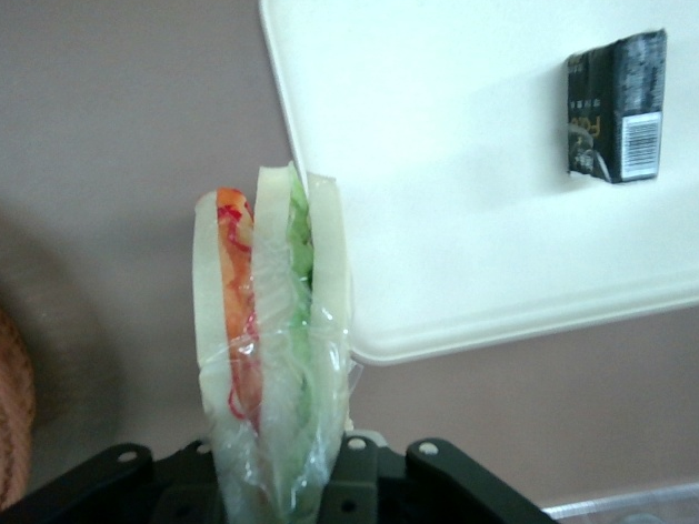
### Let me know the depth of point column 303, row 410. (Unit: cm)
9.9 centimeters.

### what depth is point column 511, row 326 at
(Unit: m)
0.320 meters.

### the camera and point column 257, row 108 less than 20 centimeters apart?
No.

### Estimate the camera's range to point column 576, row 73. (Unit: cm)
25.3 centimeters.

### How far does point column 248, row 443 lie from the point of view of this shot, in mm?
96 millimeters.

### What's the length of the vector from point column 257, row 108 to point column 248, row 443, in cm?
23.1 centimeters.

